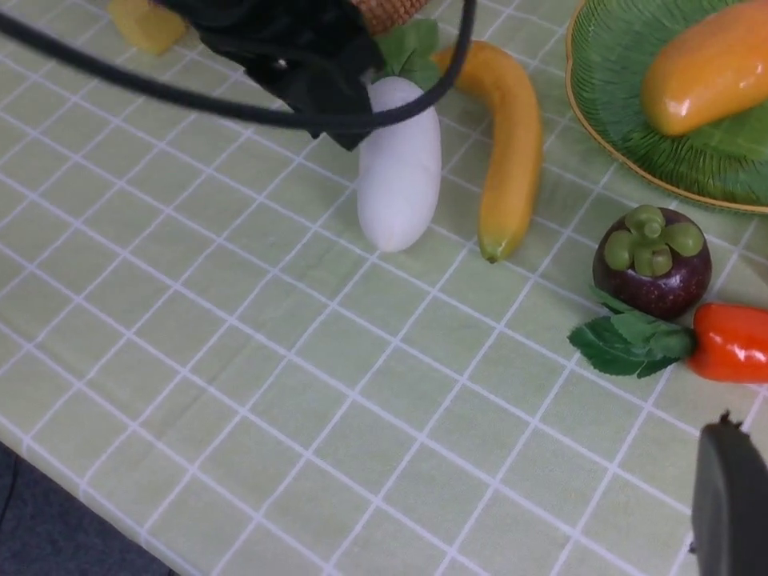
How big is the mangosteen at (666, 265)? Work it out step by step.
Actual size ≈ 6.2 cm
Endpoints: (605, 234), (708, 286)
Size in pixels = √((708 − 605)² + (286 − 234)²) = 115 px
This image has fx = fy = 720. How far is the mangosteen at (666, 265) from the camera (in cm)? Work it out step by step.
Depth = focal length × actual size / size in pixels = 720 × 6.2 / 115 = 38.8 cm
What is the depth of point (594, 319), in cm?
42.6
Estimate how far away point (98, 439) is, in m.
0.414
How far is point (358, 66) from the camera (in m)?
0.334
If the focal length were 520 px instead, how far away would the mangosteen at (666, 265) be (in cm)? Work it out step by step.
Depth = focal length × actual size / size in pixels = 520 × 6.2 / 115 = 28.0 cm
